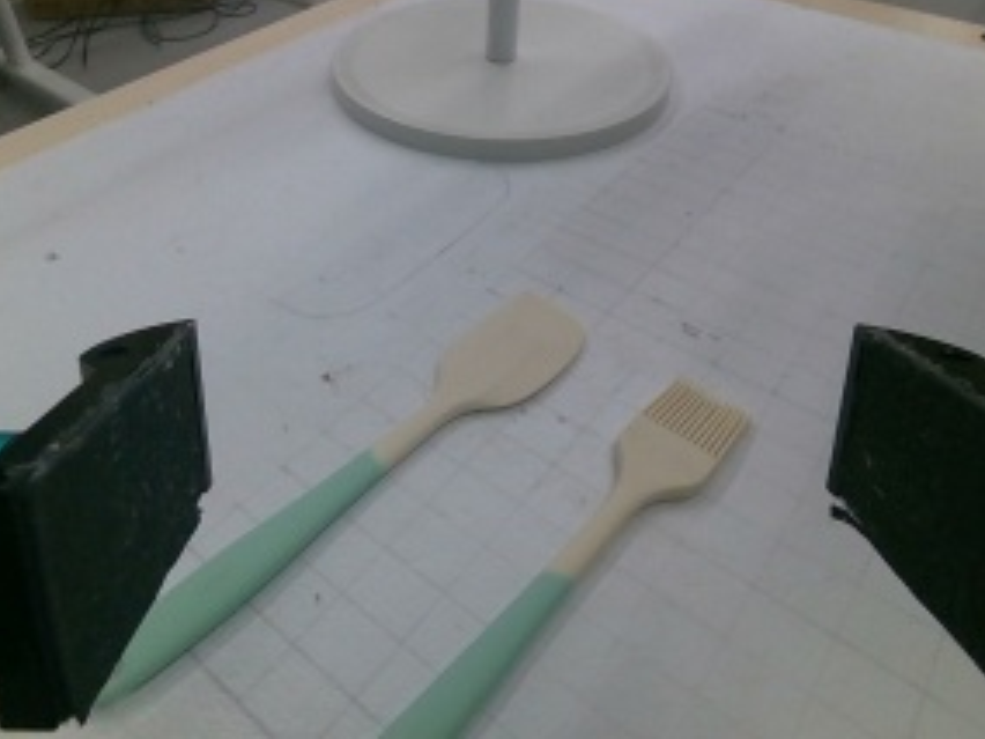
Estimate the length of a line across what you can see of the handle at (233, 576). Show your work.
Physical size: about 1.7 cm
Opposite edges: (217, 556), (251, 600)
Apparent size = sqrt((251 - 217)^2 + (600 - 556)^2) = 56 px
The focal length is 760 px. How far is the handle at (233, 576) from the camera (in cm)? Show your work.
Depth = focal length * physical size / apparent size = 760 * 1.7 / 56 = 23.1 cm
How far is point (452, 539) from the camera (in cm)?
23.6
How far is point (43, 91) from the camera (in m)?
1.682
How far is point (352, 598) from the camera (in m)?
0.222
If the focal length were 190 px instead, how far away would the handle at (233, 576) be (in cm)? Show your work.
Depth = focal length * physical size / apparent size = 190 * 1.7 / 56 = 5.8 cm
